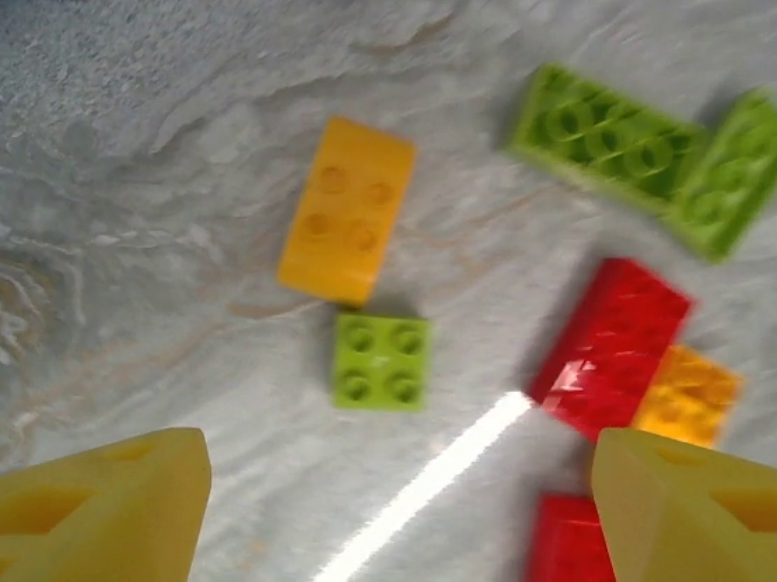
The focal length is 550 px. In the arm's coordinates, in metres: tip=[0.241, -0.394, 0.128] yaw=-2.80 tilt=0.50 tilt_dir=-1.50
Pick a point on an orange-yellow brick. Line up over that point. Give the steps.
Orange-yellow brick: at (360, 175)
Where the gripper would land: (360, 367)
Gap right in the picture: about -0.001 m
Gap up in the picture: about 0.064 m
Picture right, in the arm's axes = (cos(yaw), sin(yaw)) = (cos(-2.80), sin(-2.80)) = (-0.942, -0.335)
Picture up, in the arm's axes = (-sin(yaw), cos(yaw)) = (0.335, -0.942)
Move = gap right * picture right + gap up * picture up = -0.001 * (-0.942, -0.335) + 0.064 * (0.335, -0.942) = (0.022, -0.060) m
Target = tip + move = (0.241, -0.394) + (0.022, -0.060) = (0.263, -0.454) m
Length of the move = sqrt(0.022^2 + (-0.060)^2) = 0.064 m
Lined up before moving (within 0.02 m)? 0.064 >= 0.02, so no
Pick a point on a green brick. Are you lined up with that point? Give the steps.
Green brick: at (381, 357)
Where the gripper would land: (360, 367)
Gap right in the picture: about 0.006 m
Gap up in the picture: about 0.003 m
Picture right, in the arm's axes = (cos(yaw), sin(yaw)) = (cos(-2.80), sin(-2.80)) = (-0.942, -0.335)
Picture up, in the arm's axes = (-sin(yaw), cos(yaw)) = (0.335, -0.942)
Move = gap right * picture right + gap up * picture up = 0.006 * (-0.942, -0.335) + 0.003 * (0.335, -0.942) = (-0.005, -0.005) m
Target = tip + move = (0.241, -0.394) + (-0.005, -0.005) = (0.236, -0.399) m
Length of the move = sqrt((-0.005)^2 + (-0.005)^2) = 0.007 m
Lined up (within 0.02 m)? 0.007 < 0.02, so yes
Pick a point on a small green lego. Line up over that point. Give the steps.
Small green lego: at (584, 132)
Where the gripper would land: (360, 367)
Gap right in the picture: about 0.077 m
Gap up in the picture: about 0.080 m
Picture right, in the arm's axes = (cos(yaw), sin(yaw)) = (cos(-2.80), sin(-2.80)) = (-0.942, -0.335)
Picture up, in the arm's axes = (-sin(yaw), cos(yaw)) = (0.335, -0.942)
Move = gap right * picture right + gap up * picture up = 0.077 * (-0.942, -0.335) + 0.080 * (0.335, -0.942) = (-0.046, -0.101) m
Target = tip + move = (0.241, -0.394) + (-0.046, -0.101) = (0.195, -0.495) m
Length of the move = sqrt((-0.046)^2 + (-0.101)^2) = 0.111 m
Lined up before moving (within 0.02 m)? 0.111 >= 0.02, so no
